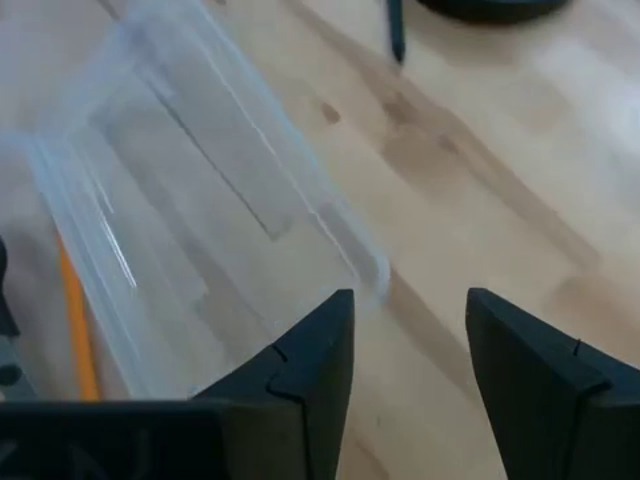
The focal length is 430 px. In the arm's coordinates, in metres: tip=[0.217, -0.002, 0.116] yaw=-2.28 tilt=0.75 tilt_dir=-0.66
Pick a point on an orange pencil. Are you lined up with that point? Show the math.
Orange pencil: at (76, 327)
Where the gripper would land if lowered vertically: (412, 370)
Offset right in the picture ≈ -0.184 m
Offset up in the picture ≈ 0.020 m
Picture right, in the arm's axes = (cos(yaw), sin(yaw)) = (cos(-2.28), sin(-2.28)) = (-0.651, -0.759)
Picture up, in the arm's axes = (-sin(yaw), cos(yaw)) = (0.759, -0.651)
Move = offset right × picture right + offset up × picture up = -0.184 × (-0.651, -0.759) + 0.020 × (0.759, -0.651) = (0.135, 0.127) m
Target = tip + move = (0.217, -0.002) + (0.135, 0.127) = (0.352, 0.125) m
Distance to move = √(0.135² + 0.127²) = 0.185 m
Lined up (within 0.02 m)? 0.185 ≥ 0.02, so no
